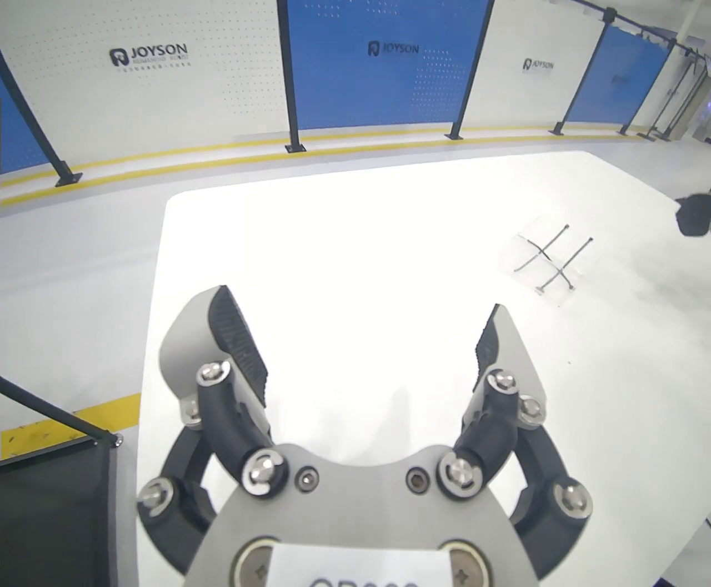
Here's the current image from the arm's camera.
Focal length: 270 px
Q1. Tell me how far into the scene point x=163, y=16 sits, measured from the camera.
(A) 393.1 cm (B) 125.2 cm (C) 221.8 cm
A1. (B) 125.2 cm

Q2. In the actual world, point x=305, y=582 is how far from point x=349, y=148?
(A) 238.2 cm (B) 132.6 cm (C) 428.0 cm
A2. (A) 238.2 cm

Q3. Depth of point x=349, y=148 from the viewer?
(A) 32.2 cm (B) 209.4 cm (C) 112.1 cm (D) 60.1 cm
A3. (B) 209.4 cm

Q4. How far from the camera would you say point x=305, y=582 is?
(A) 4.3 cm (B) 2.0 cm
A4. (A) 4.3 cm

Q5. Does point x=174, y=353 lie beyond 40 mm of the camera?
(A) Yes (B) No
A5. (A) Yes

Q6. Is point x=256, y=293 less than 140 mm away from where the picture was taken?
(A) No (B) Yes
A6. (A) No

